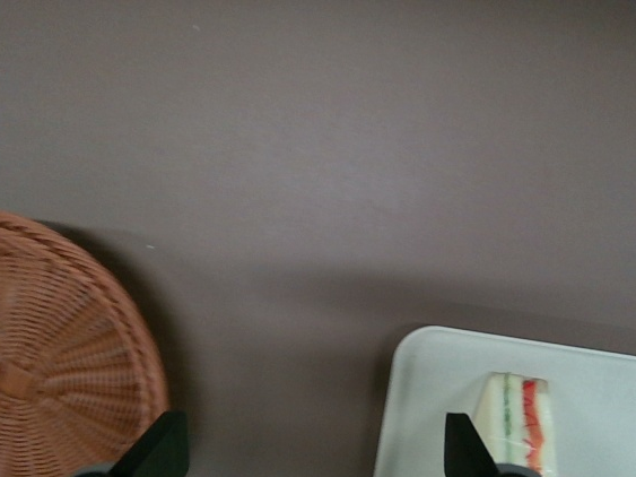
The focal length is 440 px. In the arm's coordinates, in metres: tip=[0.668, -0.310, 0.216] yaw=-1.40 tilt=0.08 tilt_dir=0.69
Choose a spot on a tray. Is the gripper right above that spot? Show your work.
Tray: at (440, 386)
Going straight down, the gripper lands at: (346, 315)
Error right in the picture ≈ 0.079 m
Error up in the picture ≈ -0.061 m
Picture right, in the arm's axes = (cos(yaw), sin(yaw)) = (cos(-1.40), sin(-1.40)) = (0.170, -0.985)
Picture up, in the arm's axes = (-sin(yaw), cos(yaw)) = (0.985, 0.170)
Move = error right * picture right + error up * picture up = 0.079 * (0.170, -0.985) + (-0.061) * (0.985, 0.170) = (-0.047, -0.088) m
New position = tip + move = (0.668, -0.310) + (-0.047, -0.088) = (0.621, -0.398) m
Length of the move = sqrt((-0.047)^2 + (-0.088)^2) = 0.100 m
Lined up (within 0.02 m)? 0.100 >= 0.02, so no
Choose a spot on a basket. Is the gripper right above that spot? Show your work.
Basket: at (54, 350)
Going straight down, the gripper lands at: (346, 315)
Error right in the picture ≈ -0.248 m
Error up in the picture ≈ -0.027 m
Picture right, in the arm's axes = (cos(yaw), sin(yaw)) = (cos(-1.40), sin(-1.40)) = (0.170, -0.985)
Picture up, in the arm's axes = (-sin(yaw), cos(yaw)) = (0.985, 0.170)
Move = error right * picture right + error up * picture up = -0.248 * (0.170, -0.985) + (-0.027) * (0.985, 0.170) = (-0.069, 0.240) m
New position = tip + move = (0.668, -0.310) + (-0.069, 0.240) = (0.599, -0.070) m
Length of the move = sqrt((-0.069)^2 + 0.240^2) = 0.250 m
Lined up (within 0.02 m)? 0.250 >= 0.02, so no
